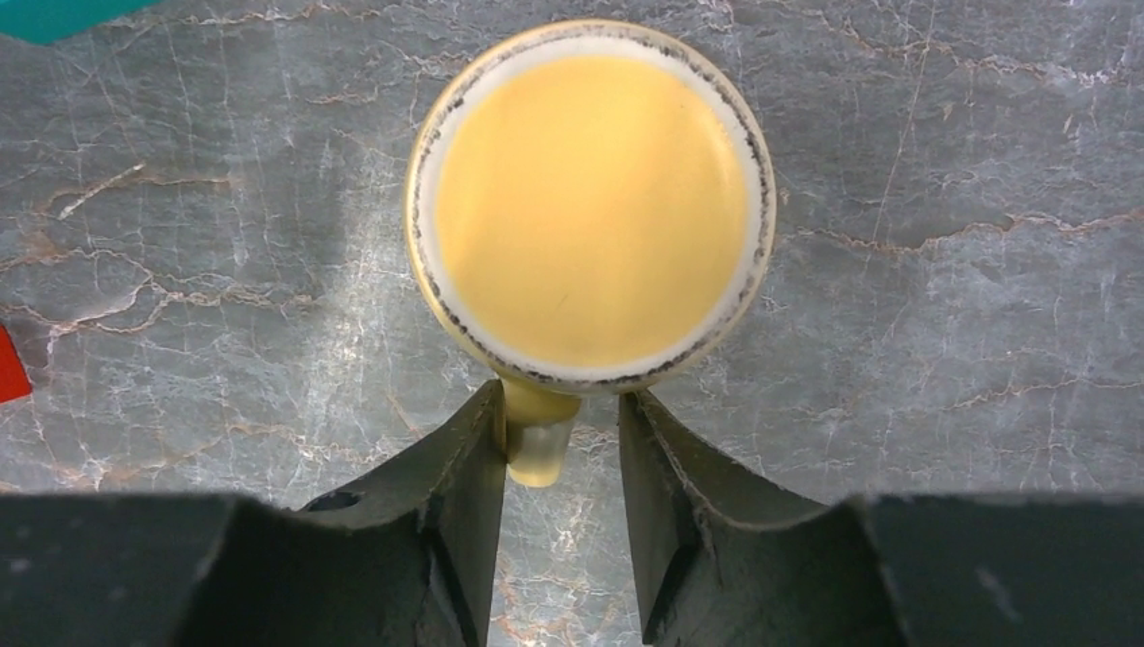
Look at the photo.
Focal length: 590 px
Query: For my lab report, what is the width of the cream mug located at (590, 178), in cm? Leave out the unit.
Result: 5.7
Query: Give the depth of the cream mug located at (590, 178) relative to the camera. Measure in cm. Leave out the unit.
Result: 8.8
